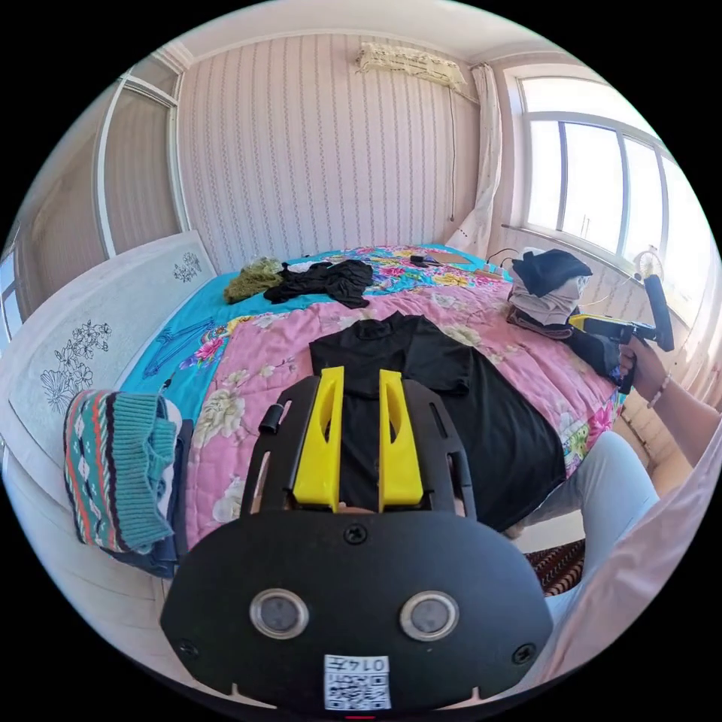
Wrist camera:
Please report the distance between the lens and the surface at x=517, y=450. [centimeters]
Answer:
33.3 centimeters.
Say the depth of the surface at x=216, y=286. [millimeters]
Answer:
It's roughly 1241 millimeters from the lens.
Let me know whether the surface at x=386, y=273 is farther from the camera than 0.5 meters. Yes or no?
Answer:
Yes
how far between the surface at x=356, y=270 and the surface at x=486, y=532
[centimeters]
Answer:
About 115.6 centimeters apart.
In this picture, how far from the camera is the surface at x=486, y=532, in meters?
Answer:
Depth: 0.043 meters.
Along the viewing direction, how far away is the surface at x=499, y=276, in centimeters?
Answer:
Estimated at 109.7 centimeters.
